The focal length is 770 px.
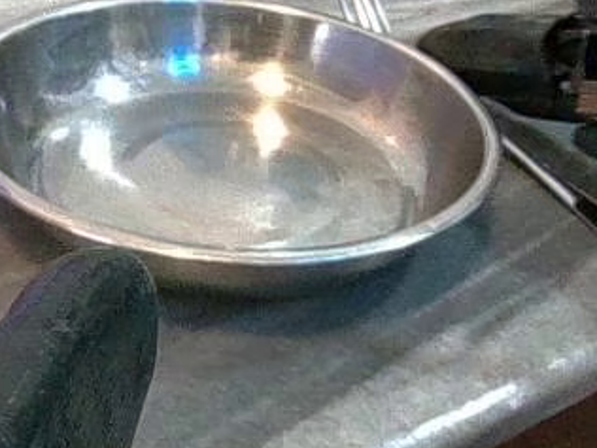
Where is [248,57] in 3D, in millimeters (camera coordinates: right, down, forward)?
(-17, -59, 278)

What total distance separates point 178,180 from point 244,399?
0.088m

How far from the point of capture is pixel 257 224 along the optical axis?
0.748 ft

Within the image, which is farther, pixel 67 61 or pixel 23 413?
pixel 67 61

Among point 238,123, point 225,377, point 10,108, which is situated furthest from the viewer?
point 238,123

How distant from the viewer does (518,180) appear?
266 mm

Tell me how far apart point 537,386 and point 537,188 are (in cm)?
9.3

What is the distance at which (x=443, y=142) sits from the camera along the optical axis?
248mm

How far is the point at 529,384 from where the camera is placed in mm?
192

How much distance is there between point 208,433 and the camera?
168 millimetres

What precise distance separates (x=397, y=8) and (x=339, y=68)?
0.436ft

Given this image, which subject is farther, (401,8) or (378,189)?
(401,8)

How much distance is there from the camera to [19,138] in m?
0.224

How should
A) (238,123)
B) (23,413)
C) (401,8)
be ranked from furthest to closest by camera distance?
(401,8), (238,123), (23,413)

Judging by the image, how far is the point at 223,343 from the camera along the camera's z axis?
0.190m

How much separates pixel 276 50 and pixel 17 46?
0.087m

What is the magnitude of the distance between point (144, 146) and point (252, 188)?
1.48 inches

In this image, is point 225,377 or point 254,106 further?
point 254,106

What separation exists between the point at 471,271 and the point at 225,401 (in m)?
0.088

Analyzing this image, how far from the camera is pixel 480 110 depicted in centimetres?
24.1

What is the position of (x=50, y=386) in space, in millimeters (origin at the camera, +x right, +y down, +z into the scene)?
(-22, 14, 69)

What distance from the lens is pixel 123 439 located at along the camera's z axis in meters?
0.091

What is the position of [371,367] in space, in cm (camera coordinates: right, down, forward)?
(1.8, 3.6, 18.9)
